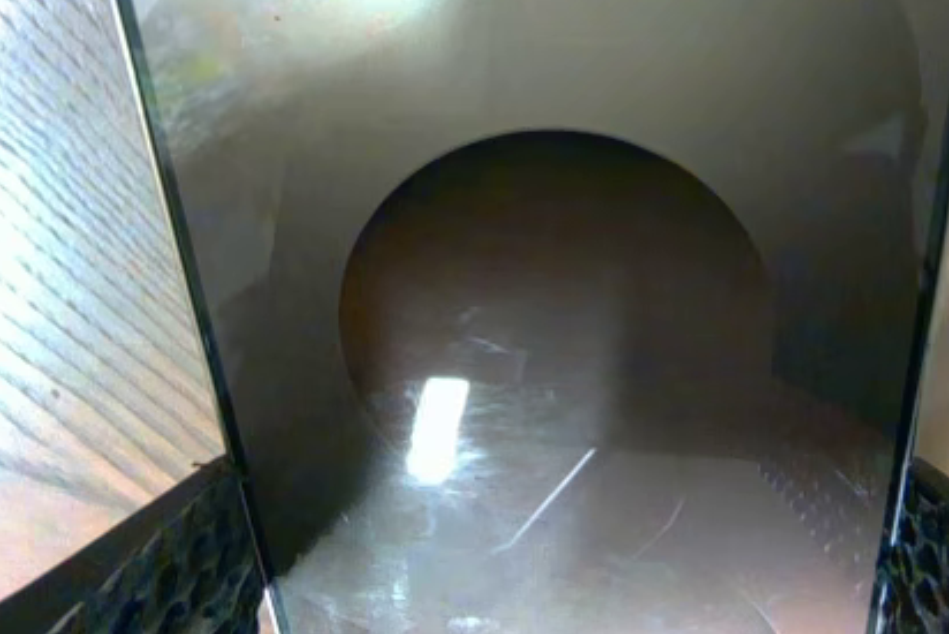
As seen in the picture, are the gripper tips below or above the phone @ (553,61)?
below
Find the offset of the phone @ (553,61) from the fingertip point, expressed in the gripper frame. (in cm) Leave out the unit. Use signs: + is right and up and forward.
[0.1, 5.7, -0.1]
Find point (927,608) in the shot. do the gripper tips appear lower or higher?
higher
